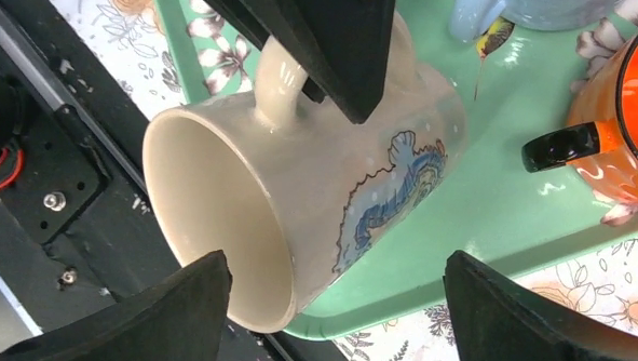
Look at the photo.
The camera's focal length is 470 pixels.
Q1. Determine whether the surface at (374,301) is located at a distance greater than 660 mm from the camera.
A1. No.

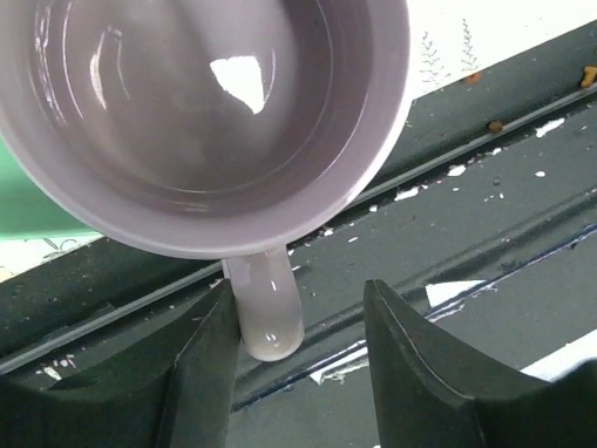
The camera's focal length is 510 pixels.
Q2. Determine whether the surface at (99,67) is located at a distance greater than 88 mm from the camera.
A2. Yes.

